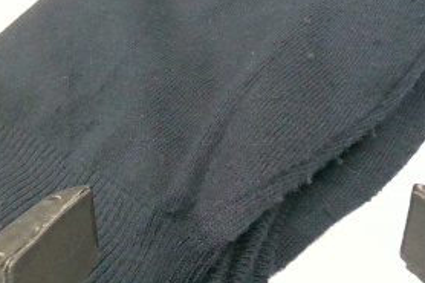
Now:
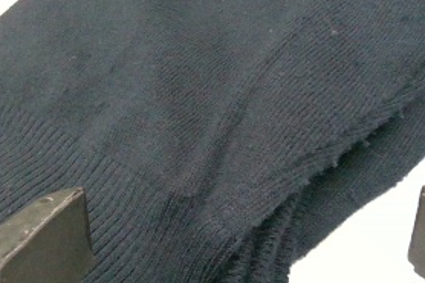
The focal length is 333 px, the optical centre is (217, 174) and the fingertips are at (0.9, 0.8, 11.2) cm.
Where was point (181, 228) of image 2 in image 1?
[164, 242]
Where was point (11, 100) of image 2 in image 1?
[4, 117]
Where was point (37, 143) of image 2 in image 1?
[29, 159]
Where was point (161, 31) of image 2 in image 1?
[149, 52]
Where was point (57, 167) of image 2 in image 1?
[48, 183]
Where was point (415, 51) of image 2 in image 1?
[385, 73]
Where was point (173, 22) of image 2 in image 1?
[161, 43]
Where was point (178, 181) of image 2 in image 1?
[162, 197]
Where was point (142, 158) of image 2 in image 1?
[130, 175]
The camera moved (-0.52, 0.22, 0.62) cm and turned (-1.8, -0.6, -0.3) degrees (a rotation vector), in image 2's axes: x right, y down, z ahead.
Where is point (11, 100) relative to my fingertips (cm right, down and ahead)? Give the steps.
Match in image 1: (4, 117)
Lens distortion: small
Without the rotation = (4, 117) rotated by (1.8, 0.6, 0.3) degrees = (8, 105)
Parallax in y = 105 - 100 = 5 px, too small to triangulate
Estimated depth: about 18.2 cm
Right of the camera: about -11.4 cm
Down from the camera: about -4.1 cm
Offset = (right, down, depth) - fingertips = (-11.4, -4.1, 18.2) - (0.9, 0.8, 11.2) = (-12.3, -4.9, 7.0) cm
Would closing now pinch that exact spot? no
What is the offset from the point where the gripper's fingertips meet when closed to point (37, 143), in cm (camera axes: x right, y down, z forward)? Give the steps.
Match in image 1: (29, 159)
Lens distortion: small
Without the rotation = (29, 159) rotated by (1.8, 0.6, 0.3) degrees = (33, 148)
Parallax in y = 148 - 143 = 5 px, too small to triangulate
Estimated depth: about 16.8 cm
Right of the camera = (x - centre x) * depth / focal length = (37 - 217) * 16.8 / 333 = -9.1 cm
Down from the camera = (y - centre y) * depth / focal length = (143 - 174) * 16.8 / 333 = -1.6 cm
Offset = (right, down, depth) - fingertips = (-9.1, -1.6, 16.8) - (0.9, 0.8, 11.2) = (-10.0, -2.4, 5.6) cm
Would closing now pinch that exact spot? no
